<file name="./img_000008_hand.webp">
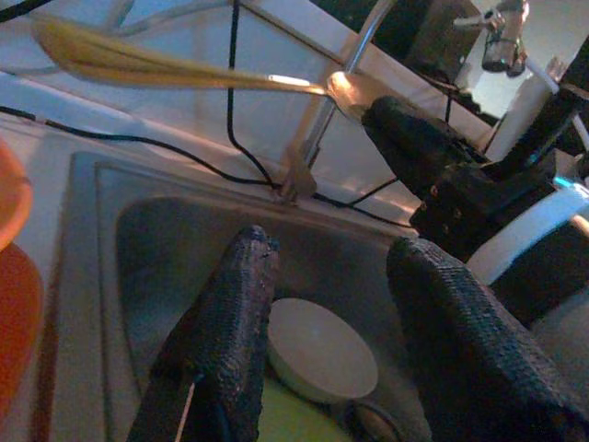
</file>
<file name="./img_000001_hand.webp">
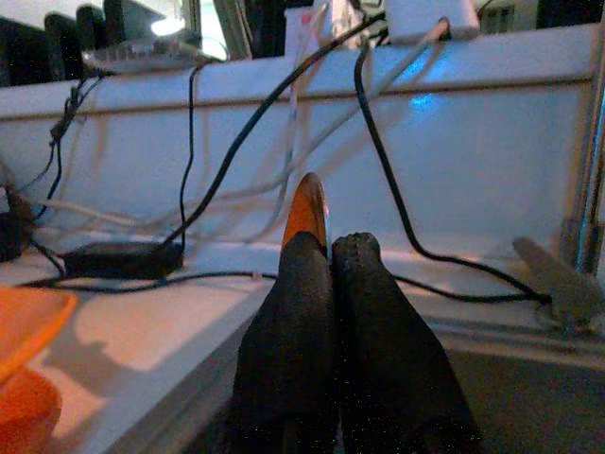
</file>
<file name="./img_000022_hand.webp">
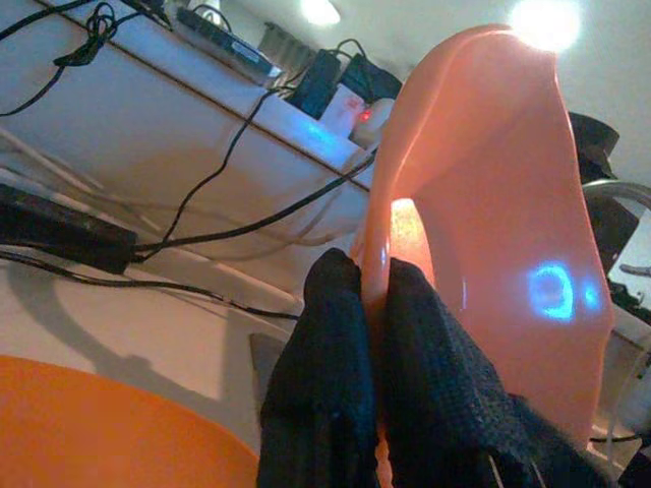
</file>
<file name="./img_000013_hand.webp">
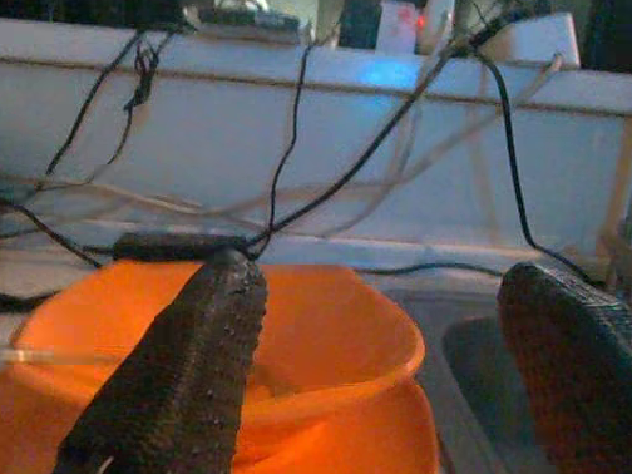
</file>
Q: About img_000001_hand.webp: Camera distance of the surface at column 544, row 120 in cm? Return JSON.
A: {"answer_cm": 32.9}
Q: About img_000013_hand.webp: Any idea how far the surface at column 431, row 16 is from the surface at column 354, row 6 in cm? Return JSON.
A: {"answer_cm": 9.8}
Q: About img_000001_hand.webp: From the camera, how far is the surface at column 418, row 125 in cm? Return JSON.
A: {"answer_cm": 36.1}
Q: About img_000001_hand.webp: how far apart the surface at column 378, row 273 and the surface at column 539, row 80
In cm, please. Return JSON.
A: {"answer_cm": 34.0}
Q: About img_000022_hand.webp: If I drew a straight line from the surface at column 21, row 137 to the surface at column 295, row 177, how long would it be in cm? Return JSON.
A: {"answer_cm": 28.2}
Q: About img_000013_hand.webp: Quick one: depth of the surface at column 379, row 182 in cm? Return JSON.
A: {"answer_cm": 56.8}
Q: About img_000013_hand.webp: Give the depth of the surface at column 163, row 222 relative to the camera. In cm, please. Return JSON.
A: {"answer_cm": 57.6}
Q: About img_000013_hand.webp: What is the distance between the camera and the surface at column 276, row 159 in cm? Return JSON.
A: {"answer_cm": 55.6}
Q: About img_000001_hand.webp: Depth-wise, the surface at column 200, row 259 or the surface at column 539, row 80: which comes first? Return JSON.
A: {"answer": "surface at column 539, row 80"}
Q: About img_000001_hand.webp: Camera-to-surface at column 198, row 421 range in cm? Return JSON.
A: {"answer_cm": 22.9}
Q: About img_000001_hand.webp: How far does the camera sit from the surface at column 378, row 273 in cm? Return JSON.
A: {"answer_cm": 7.7}
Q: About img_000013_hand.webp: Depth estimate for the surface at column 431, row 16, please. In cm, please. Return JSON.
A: {"answer_cm": 54.4}
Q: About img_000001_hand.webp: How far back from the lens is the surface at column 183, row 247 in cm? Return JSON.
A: {"answer_cm": 46.6}
